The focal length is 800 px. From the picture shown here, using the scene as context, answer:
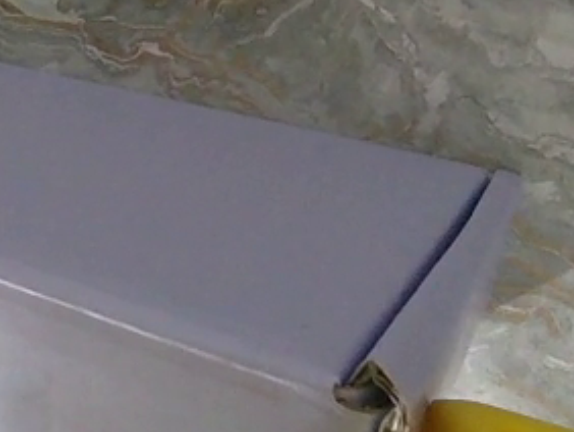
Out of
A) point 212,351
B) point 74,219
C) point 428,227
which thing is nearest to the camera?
point 212,351

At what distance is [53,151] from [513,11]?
0.120m

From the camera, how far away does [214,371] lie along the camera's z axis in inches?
3.45

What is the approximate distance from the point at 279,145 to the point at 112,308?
0.111 metres

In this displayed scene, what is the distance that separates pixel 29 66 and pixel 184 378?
193mm

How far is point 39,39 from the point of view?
0.251m

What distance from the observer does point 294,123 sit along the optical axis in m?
0.229

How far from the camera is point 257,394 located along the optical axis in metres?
0.087

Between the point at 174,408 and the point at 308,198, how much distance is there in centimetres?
7.0

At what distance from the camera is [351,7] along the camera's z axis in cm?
21.6

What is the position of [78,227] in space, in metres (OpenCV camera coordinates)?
(-0.031, 0.002, 0.117)

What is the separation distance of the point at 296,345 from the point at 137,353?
1.8 centimetres

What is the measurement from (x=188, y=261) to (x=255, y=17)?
131 millimetres

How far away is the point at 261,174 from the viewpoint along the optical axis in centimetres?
16.8

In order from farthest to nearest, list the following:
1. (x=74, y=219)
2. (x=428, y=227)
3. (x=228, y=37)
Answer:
(x=228, y=37) > (x=428, y=227) > (x=74, y=219)

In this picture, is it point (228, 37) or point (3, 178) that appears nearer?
point (3, 178)

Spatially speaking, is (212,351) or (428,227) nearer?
(212,351)

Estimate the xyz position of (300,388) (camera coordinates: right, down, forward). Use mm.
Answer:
(1, 18, 86)

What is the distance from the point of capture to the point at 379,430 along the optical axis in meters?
0.085

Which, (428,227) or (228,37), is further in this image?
(228,37)

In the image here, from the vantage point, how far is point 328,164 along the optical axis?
0.614ft

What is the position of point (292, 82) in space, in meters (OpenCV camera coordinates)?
(0.001, -0.038, 0.226)

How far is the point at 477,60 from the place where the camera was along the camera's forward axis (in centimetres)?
20.9
